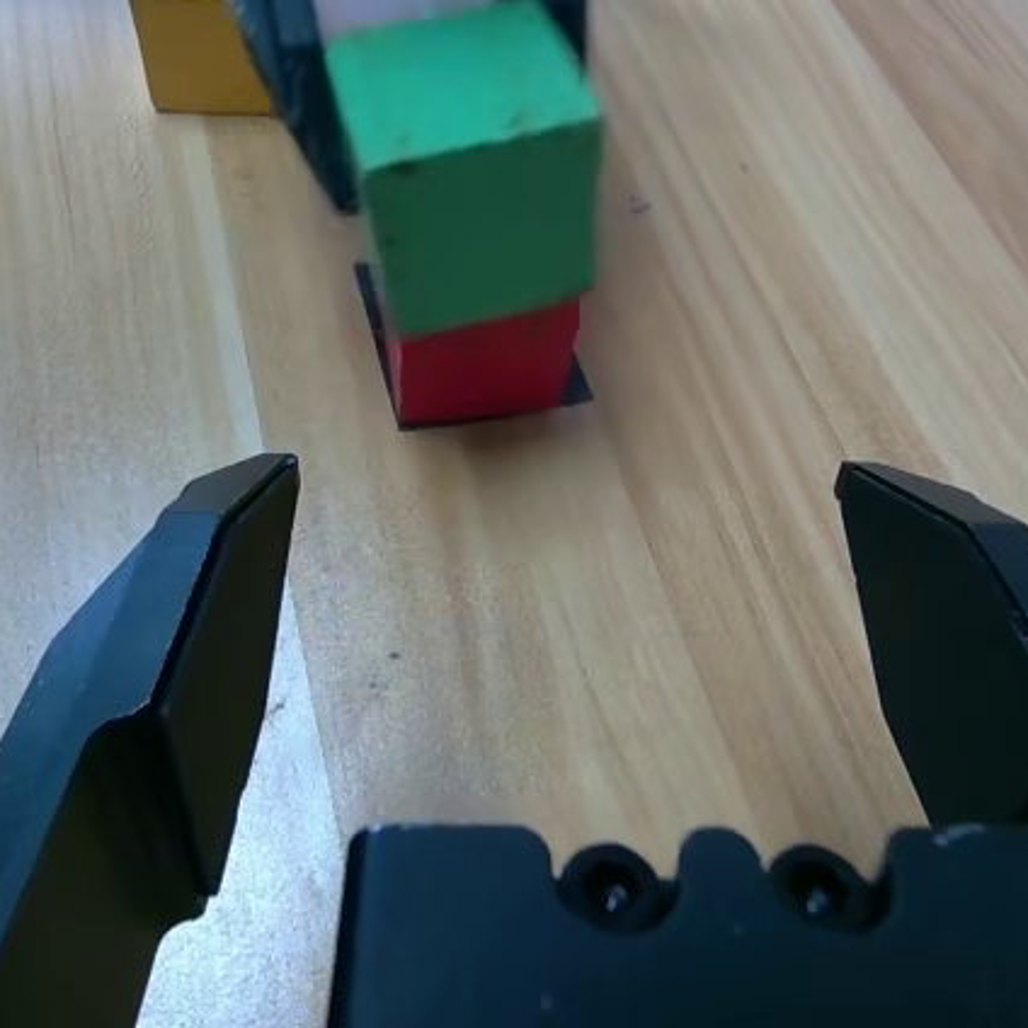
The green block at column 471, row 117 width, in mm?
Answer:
The green block at column 471, row 117: about 40 millimetres.
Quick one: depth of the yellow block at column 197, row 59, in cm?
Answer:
Estimated at 26.1 centimetres.
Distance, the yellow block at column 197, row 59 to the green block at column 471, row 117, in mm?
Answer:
The distance is about 141 millimetres.
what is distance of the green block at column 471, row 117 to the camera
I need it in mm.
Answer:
156 millimetres or so.
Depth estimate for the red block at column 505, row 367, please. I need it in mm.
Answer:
Somewhere near 216 millimetres.
